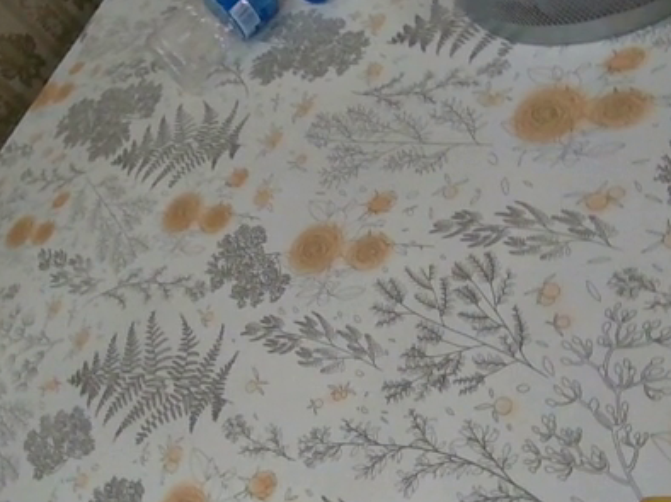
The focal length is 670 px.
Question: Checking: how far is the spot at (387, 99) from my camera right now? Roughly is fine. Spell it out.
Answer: five hundred eight millimetres

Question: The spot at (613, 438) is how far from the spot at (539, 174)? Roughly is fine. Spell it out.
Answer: one hundred sixty-six millimetres

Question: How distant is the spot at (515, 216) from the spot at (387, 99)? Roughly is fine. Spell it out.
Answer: one hundred fifty-five millimetres

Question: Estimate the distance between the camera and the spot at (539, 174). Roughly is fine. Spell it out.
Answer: four hundred twelve millimetres

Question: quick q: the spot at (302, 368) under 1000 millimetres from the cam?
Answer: yes

